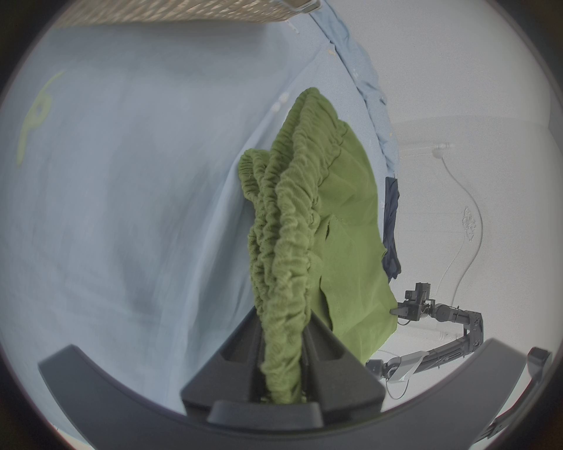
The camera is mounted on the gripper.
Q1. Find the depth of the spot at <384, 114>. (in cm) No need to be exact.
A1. about 51 cm

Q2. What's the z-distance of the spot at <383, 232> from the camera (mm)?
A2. about 549 mm

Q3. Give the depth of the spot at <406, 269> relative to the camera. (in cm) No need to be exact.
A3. about 78 cm

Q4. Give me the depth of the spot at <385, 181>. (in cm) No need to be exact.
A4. about 61 cm

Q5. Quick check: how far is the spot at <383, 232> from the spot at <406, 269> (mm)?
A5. about 516 mm

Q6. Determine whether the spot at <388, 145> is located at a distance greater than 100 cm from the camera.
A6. no

